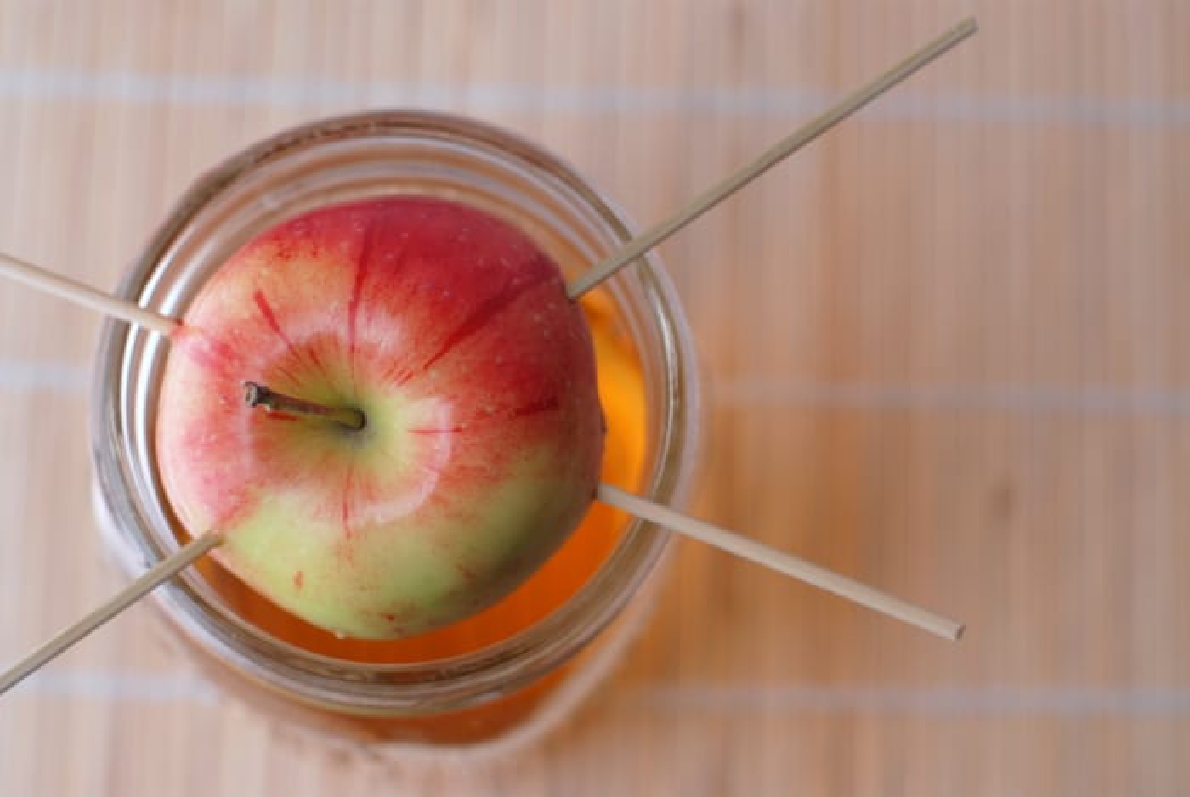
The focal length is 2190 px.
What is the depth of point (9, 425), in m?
0.373
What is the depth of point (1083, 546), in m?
0.382
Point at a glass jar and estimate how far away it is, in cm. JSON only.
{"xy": [454, 678], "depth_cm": 31.9}
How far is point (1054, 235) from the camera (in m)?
0.385
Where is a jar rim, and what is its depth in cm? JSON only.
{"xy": [459, 666], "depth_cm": 32.0}
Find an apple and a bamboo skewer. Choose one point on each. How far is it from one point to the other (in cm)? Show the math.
Apple: pixel (383, 413), depth ~ 30.1 cm
Bamboo skewer: pixel (770, 157), depth ~ 30.0 cm
Offset across the image ~ 6.4 cm
Depth offset = 30.1 - 30.0 = 0.1 cm
Straight-line distance = sqrt(offset across the image**2 + depth offset**2) = sqrt(6.4**2 + 0.1**2) = 6.4 cm
